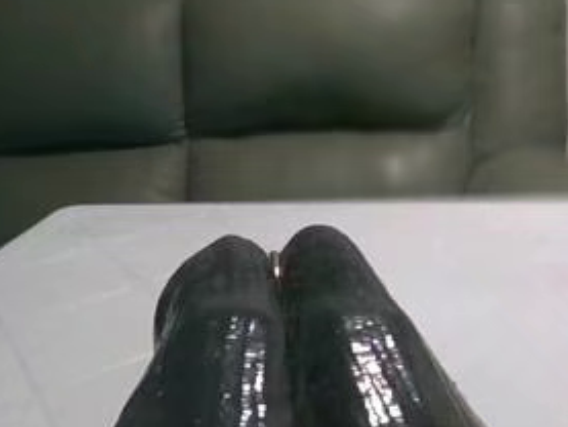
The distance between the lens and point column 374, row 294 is 80 millimeters.
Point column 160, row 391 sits 67 millimeters from the camera.
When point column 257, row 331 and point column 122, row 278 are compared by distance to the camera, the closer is point column 257, row 331.
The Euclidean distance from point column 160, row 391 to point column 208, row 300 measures 11 millimeters.
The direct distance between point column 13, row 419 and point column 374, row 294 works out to 399 millimeters.
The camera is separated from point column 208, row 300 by 75 millimeters.
